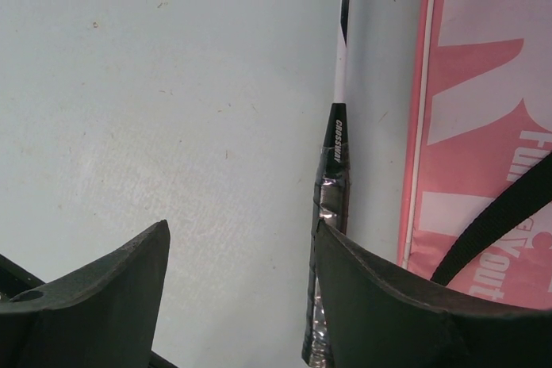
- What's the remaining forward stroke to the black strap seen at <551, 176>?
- 1.6 inches
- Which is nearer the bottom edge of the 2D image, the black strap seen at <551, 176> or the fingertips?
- The fingertips
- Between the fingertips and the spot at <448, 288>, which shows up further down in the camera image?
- The spot at <448, 288>
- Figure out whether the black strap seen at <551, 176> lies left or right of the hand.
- Right
